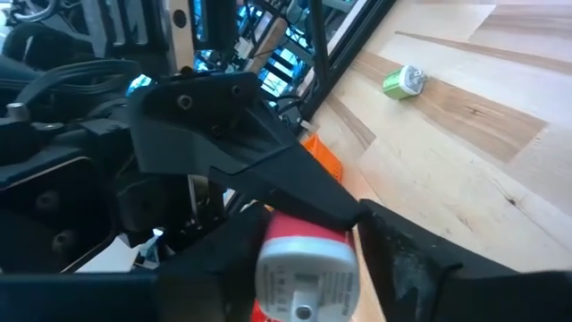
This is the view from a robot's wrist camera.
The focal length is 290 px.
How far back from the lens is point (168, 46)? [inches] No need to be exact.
4 inches
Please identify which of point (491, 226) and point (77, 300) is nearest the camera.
point (77, 300)
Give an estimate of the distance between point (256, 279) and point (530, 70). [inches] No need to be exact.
11 inches
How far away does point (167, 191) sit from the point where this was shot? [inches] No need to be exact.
5 inches
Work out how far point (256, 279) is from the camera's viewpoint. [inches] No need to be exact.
3 inches
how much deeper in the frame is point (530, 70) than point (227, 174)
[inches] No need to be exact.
5 inches
